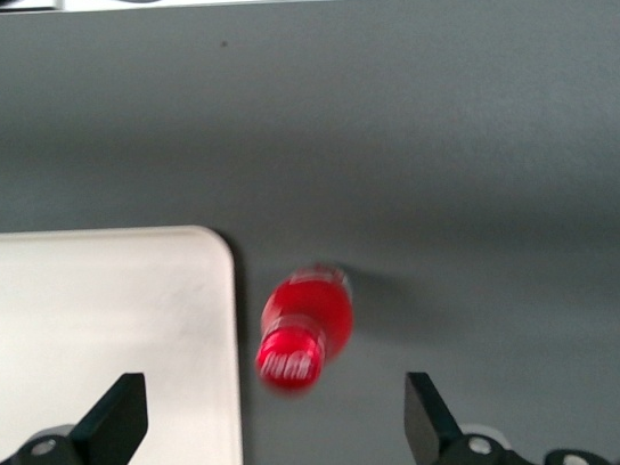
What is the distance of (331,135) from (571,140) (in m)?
0.184

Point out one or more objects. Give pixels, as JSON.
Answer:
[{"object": "bottle", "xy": [304, 328]}]

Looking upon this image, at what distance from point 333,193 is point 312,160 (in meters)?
0.031

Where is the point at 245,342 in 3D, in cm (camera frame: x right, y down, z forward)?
(-5.2, 8.8, 35.2)

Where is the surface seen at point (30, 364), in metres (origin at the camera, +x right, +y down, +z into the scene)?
(-0.234, 0.110, 0.359)

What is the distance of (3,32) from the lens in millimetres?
359

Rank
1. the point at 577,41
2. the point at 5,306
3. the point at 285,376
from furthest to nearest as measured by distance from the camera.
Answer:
the point at 5,306
the point at 577,41
the point at 285,376

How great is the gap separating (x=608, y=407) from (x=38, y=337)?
457 mm

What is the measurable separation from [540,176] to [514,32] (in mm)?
113

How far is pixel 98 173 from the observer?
357 millimetres

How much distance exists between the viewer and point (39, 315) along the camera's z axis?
358 mm

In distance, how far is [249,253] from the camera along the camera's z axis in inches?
13.85

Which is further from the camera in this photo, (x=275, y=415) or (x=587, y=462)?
(x=275, y=415)

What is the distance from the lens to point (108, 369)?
0.355 meters

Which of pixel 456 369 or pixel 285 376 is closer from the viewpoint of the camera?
pixel 285 376

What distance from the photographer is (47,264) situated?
35.8cm

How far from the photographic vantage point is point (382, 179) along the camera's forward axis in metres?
0.347

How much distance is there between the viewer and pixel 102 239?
35.6cm
